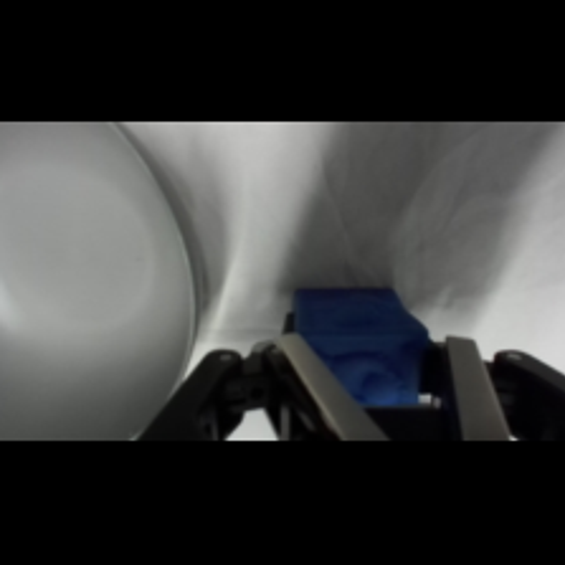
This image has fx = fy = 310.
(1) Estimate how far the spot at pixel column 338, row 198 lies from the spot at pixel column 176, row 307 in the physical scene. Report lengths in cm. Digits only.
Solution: 10.6
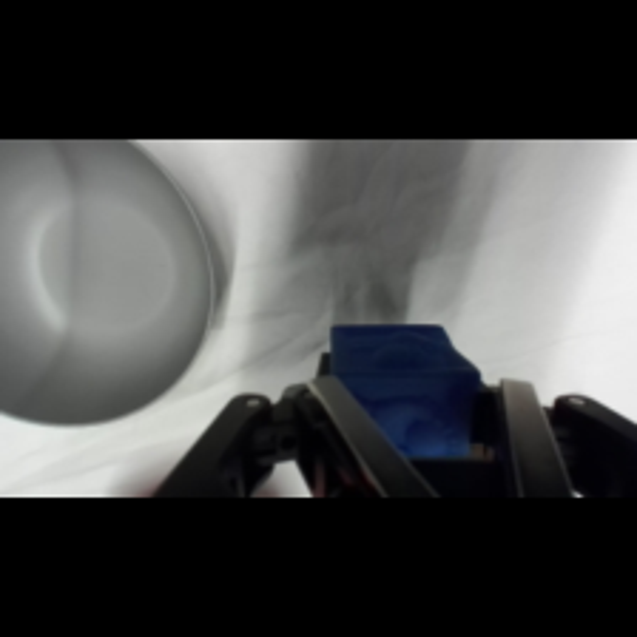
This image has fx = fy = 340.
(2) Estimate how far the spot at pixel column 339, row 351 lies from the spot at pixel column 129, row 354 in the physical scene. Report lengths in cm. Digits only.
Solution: 18.0
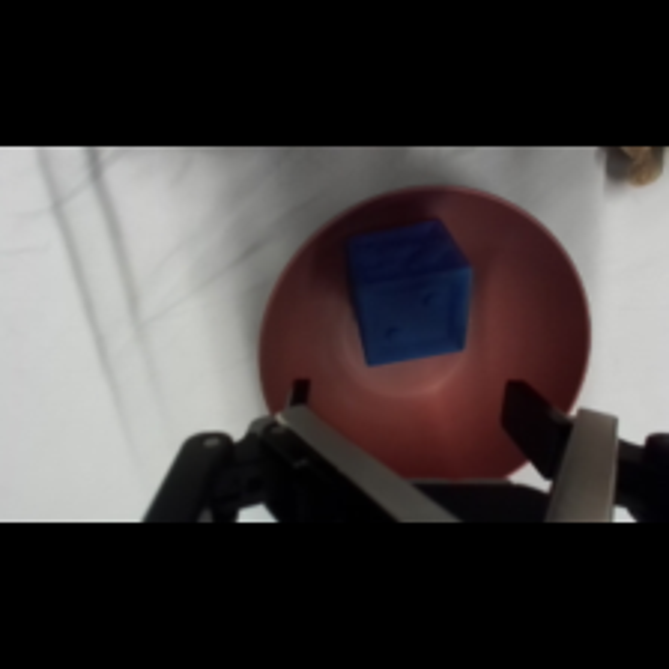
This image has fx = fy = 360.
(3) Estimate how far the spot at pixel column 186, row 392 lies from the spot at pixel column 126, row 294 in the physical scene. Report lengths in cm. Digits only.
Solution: 7.8
